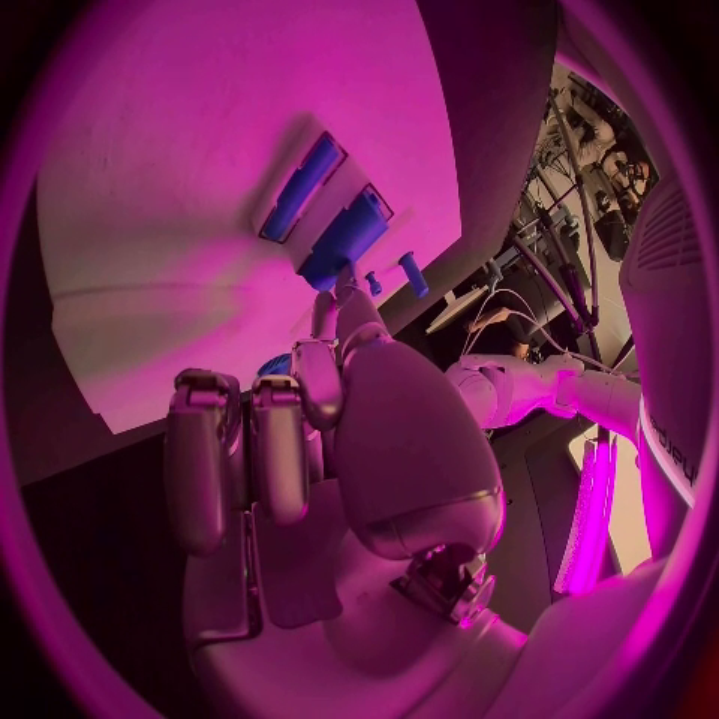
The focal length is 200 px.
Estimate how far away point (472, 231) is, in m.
0.281
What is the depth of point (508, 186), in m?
0.197
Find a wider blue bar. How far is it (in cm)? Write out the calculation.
Position in the image: (348, 241)
Endpoints: (329, 225), (361, 255)
Span in pixels = √((361 − 329)² + (255 − 225)²) = 44 px
Real span ≈ 2.4 cm
Distance from the camera = focal length × real span / span in pixels = 200 × 2.4 / 44 = 10.9 cm
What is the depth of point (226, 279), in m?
0.115
